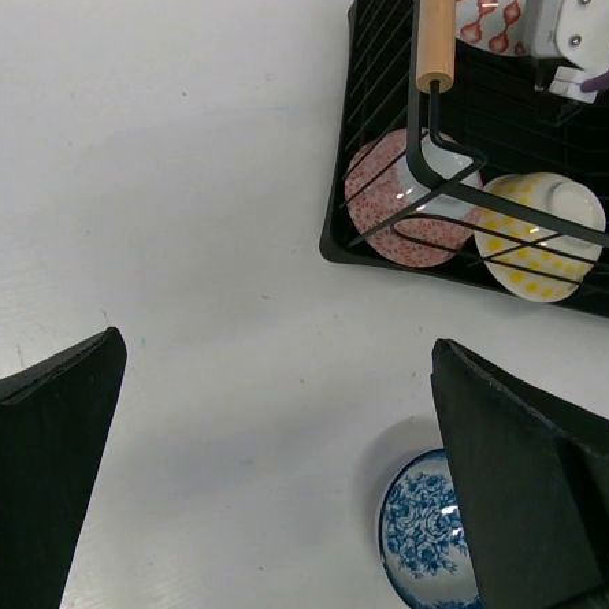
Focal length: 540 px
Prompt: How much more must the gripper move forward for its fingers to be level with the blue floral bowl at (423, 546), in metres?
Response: 0.029 metres.

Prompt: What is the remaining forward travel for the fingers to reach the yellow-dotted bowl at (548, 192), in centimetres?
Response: Around 25.2 centimetres forward.

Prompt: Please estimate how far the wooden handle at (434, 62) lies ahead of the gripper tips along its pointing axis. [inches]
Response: 6.7 inches or so.

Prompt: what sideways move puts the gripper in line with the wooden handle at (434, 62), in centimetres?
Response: That's 7.1 centimetres right.

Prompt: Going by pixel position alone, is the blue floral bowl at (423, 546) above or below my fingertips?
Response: In the frame, the blue floral bowl at (423, 546) is below the fingertips.

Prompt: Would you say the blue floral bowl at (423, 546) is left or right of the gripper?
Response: Pretty sure it's right.

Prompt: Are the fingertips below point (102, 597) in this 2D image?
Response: No.

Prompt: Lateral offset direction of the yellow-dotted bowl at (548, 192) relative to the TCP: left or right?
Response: Easy: right.

